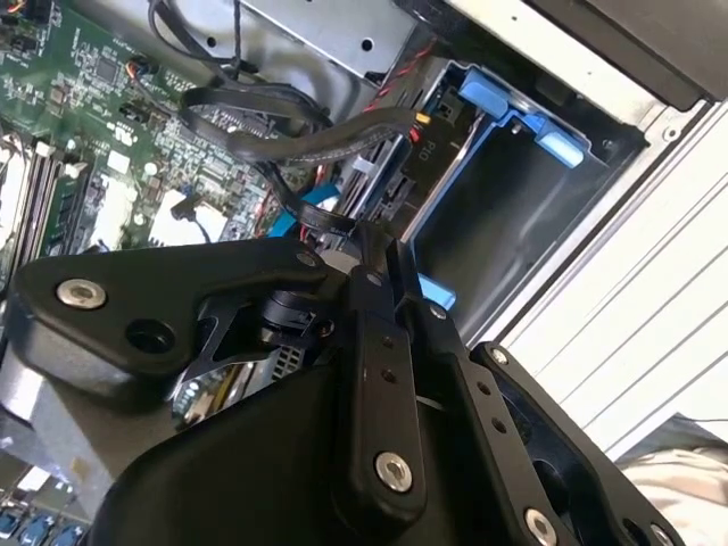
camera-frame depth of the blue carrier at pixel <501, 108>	14.8 cm.
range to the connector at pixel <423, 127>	15.6 cm.
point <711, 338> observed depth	36.1 cm.
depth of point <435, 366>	10.8 cm.
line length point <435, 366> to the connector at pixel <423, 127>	8.7 cm.
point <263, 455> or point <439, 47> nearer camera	Point <263, 455>.
